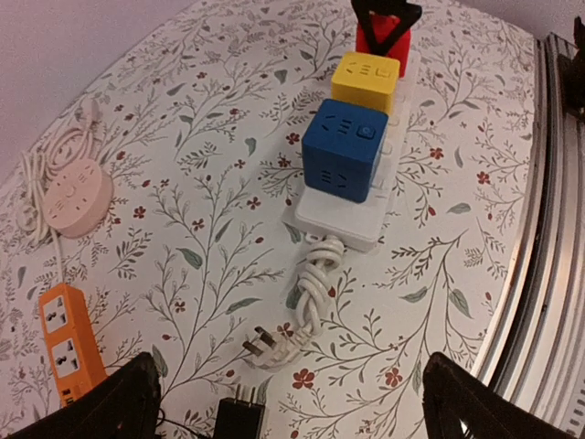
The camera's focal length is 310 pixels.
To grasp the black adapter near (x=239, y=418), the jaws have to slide left.
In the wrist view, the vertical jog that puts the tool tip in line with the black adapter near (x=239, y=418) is 148 mm down.
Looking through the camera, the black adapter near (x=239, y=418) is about 210 mm away.
